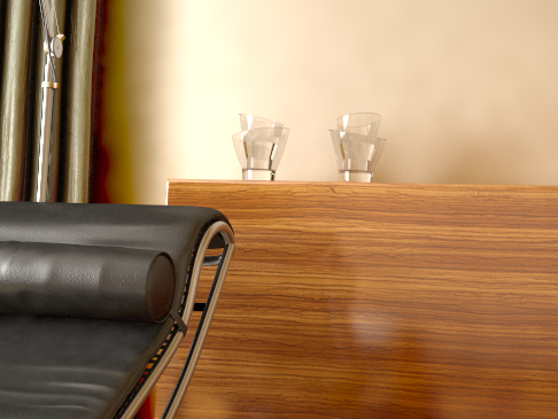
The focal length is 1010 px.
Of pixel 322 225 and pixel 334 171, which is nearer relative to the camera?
pixel 322 225

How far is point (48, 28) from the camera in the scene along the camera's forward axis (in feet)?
7.98

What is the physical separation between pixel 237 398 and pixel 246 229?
0.42 meters

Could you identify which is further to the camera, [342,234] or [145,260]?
[342,234]

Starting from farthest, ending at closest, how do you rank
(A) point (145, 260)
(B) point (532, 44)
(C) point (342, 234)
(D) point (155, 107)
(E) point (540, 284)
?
(D) point (155, 107)
(B) point (532, 44)
(C) point (342, 234)
(E) point (540, 284)
(A) point (145, 260)

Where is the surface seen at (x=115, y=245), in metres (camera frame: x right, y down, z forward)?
(-0.31, 0.07, 1.98)

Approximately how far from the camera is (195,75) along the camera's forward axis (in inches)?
122

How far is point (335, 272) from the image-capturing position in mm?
2471

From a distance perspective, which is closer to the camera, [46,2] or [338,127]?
[46,2]

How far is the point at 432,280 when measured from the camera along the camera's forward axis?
2.40 meters

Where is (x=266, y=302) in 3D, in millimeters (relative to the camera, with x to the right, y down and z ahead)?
(-29, 230, 2520)

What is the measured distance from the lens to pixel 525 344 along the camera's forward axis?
232cm

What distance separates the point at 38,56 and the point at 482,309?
146 centimetres

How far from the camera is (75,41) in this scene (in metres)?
2.97

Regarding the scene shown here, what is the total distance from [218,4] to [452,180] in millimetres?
905

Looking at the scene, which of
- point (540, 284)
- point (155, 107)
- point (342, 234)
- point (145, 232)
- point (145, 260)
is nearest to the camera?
point (145, 260)

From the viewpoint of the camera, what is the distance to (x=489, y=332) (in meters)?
2.35

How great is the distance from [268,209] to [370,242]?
27 centimetres

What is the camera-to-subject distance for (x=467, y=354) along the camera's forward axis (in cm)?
236

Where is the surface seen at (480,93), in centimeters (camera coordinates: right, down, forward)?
(57, -33, 283)

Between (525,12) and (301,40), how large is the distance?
0.66 m

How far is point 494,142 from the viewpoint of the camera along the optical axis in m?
2.81

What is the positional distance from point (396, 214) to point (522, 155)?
55 cm
